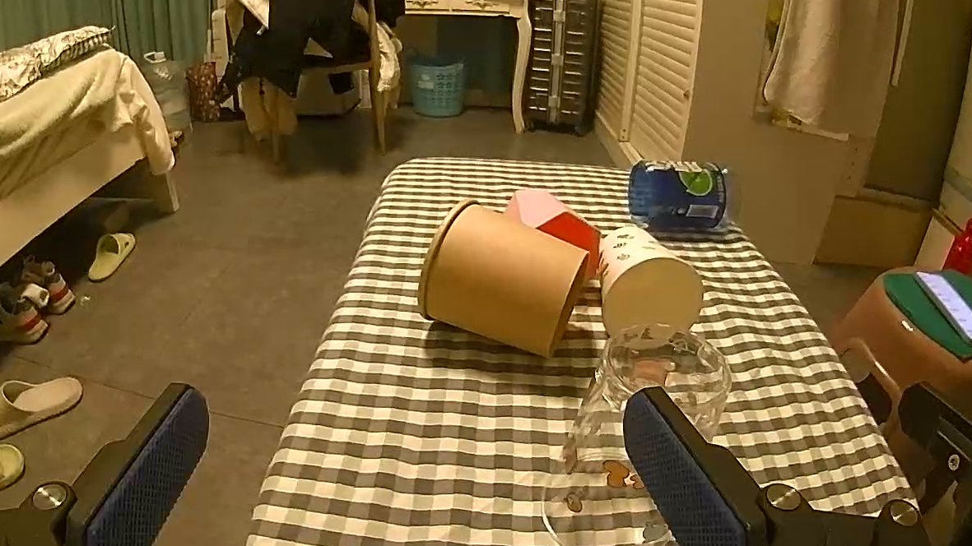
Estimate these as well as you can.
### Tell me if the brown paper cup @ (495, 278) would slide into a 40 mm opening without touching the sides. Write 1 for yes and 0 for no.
0

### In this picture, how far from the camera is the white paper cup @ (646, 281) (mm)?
299 mm

